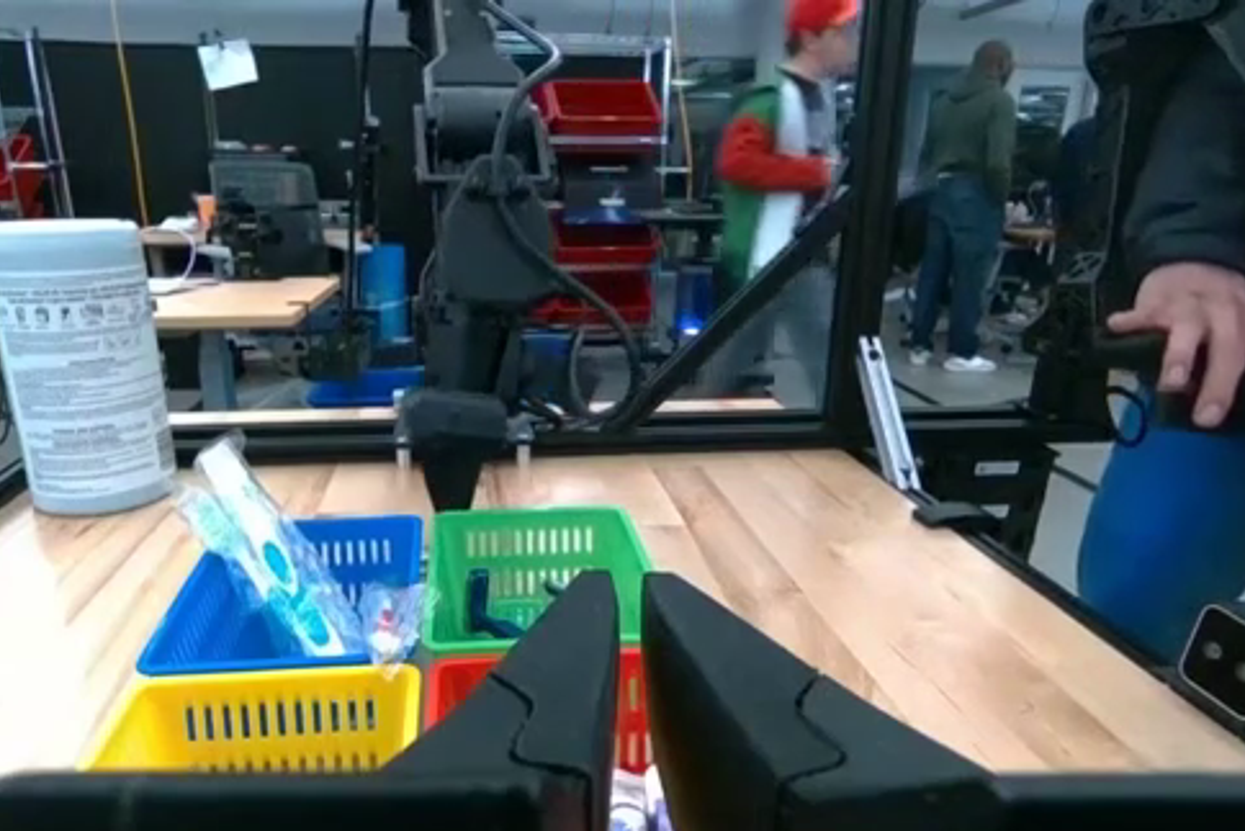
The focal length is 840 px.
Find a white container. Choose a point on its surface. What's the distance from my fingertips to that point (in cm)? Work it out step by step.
Where the fingertips would meet: at (632, 618), depth ≈ 11.0 cm
White container: at (65, 271), depth ≈ 57.3 cm
Forward = object depth - fingertip depth = 57.3 - 11.0 = 46.3 cm
Right of the fingertips ≈ -34.9 cm
Down from the fingertips ≈ -15.9 cm
Total distance = √(forward² + right² + down²) = √(46.3² + (-34.9)² + (-15.9)²) = 60.1 cm
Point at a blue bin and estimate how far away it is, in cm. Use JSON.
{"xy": [214, 639], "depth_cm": 38.8}
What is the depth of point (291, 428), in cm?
78.3
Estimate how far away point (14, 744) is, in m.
0.377
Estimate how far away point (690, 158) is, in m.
3.978
